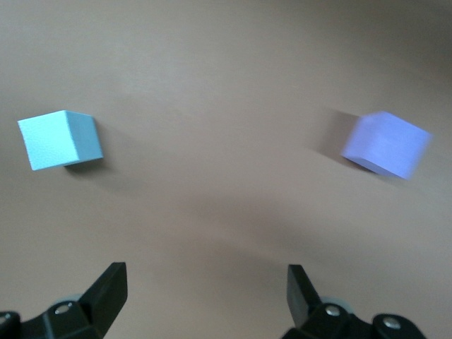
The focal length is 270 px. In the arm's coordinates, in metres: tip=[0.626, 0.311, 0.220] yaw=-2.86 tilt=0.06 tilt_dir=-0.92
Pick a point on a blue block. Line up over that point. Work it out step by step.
Blue block: pixel (60, 138)
Going straight down, the gripper lands at: (222, 203)
Offset right in the image ~ -0.186 m
Offset up in the image ~ 0.090 m
Image right, in the arm's axes = (cos(yaw), sin(yaw)) = (cos(-2.86), sin(-2.86)) = (-0.961, -0.278)
Image up, in the arm's axes = (-sin(yaw), cos(yaw)) = (0.278, -0.961)
Move = offset right * image right + offset up * image up = -0.186 * (-0.961, -0.278) + 0.090 * (0.278, -0.961) = (0.204, -0.035) m
Goal = tip + move = (0.626, 0.311) + (0.204, -0.035) = (0.830, 0.276) m
Distance to move = sqrt(0.204**2 + (-0.035)**2) = 0.207 m
Already lined up (within 0.02 m)? 0.207 >= 0.02, so no
